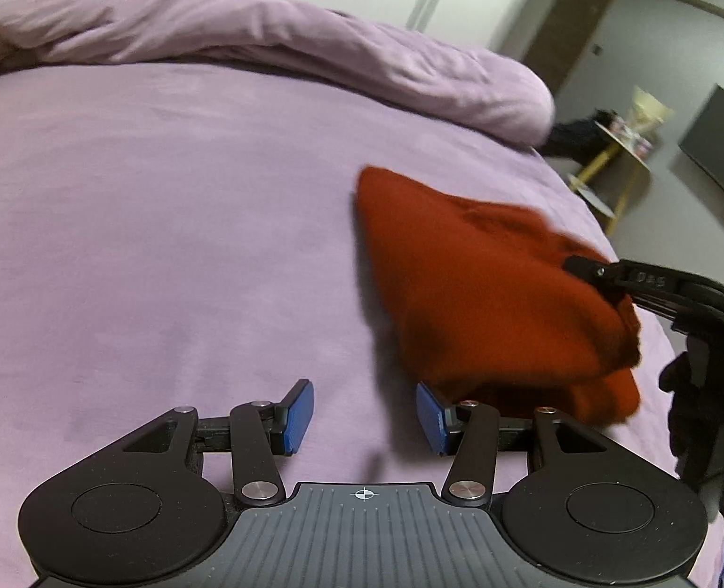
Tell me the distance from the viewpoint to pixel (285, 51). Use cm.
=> 58.5 cm.
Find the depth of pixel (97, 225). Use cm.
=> 22.2 cm.
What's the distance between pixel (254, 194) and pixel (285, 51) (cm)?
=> 49.4 cm.
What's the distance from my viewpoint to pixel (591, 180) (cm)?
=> 192.5 cm.
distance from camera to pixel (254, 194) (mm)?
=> 310 mm.
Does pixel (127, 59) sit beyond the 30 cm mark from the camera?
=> Yes.
